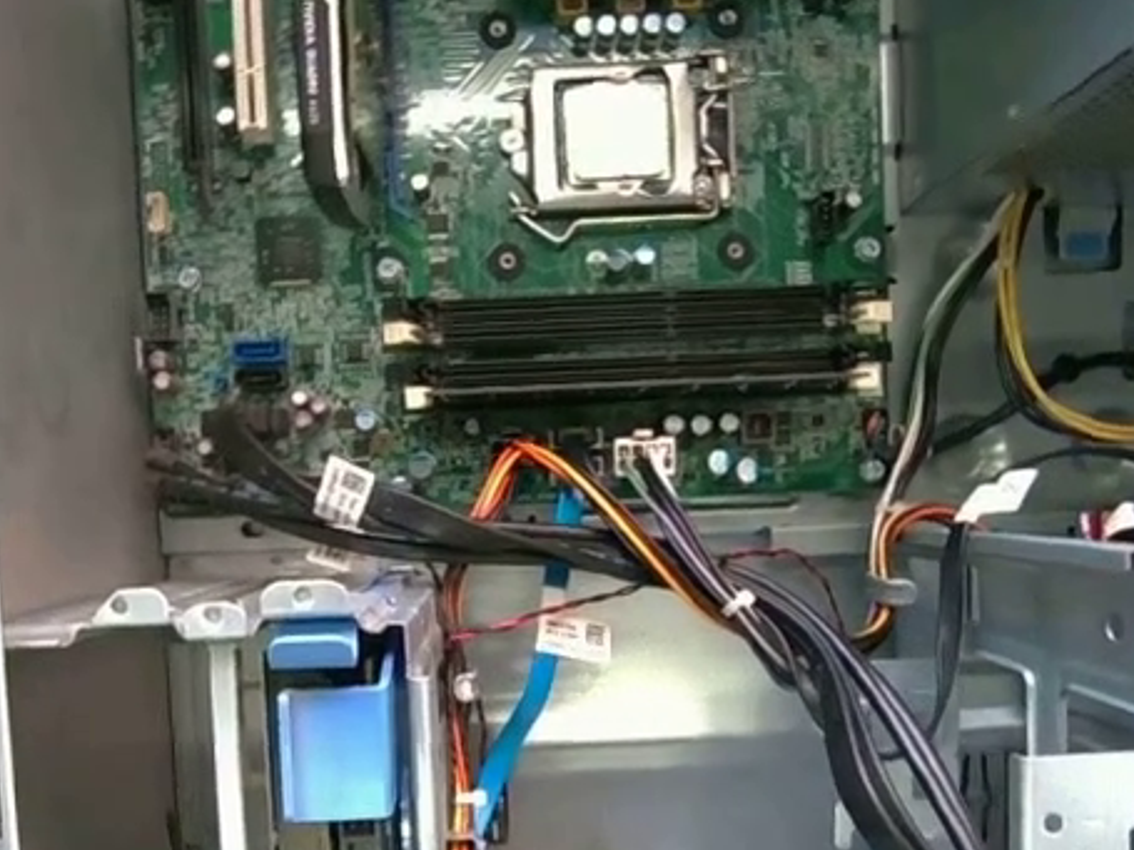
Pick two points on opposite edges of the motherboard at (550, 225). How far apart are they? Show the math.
True size: about 24.1 cm
Edges: (143, 225), (883, 225)
Size in the image = 883 - 143 = 740 px
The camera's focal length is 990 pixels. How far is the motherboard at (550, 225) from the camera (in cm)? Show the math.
Distance = focal length * true size / size in the image = 990 * 24.1 / 740 = 32.2 cm
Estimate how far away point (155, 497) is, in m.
0.330
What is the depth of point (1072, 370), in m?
0.332
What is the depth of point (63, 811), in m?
0.253
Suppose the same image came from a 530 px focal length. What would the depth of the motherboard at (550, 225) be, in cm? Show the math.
Distance = focal length * true size / size in the image = 530 * 24.1 / 740 = 17.3 cm
